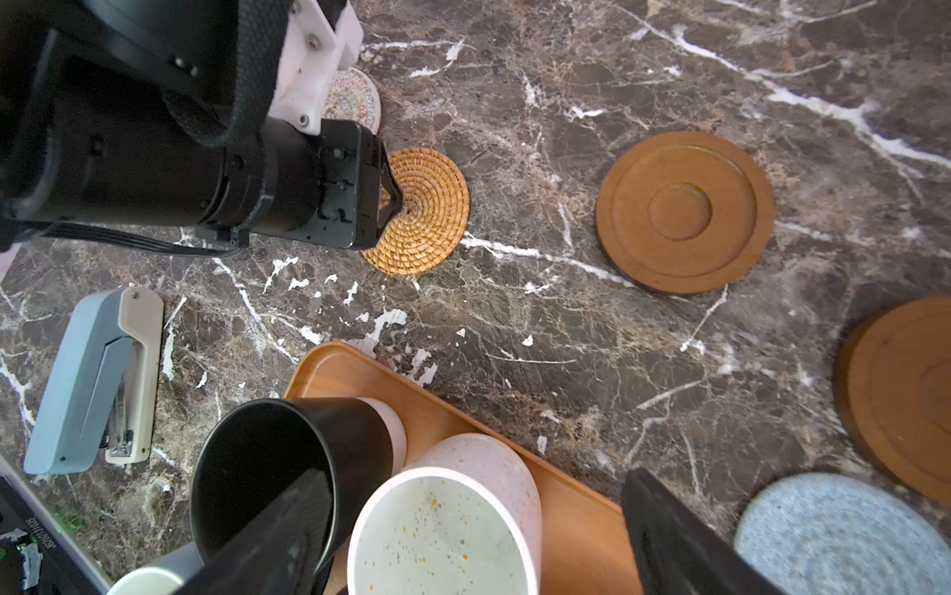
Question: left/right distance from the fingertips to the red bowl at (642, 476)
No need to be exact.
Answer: This photo doesn't show any red bowl.

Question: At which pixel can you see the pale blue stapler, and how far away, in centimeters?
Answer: (98, 381), 28 centimeters

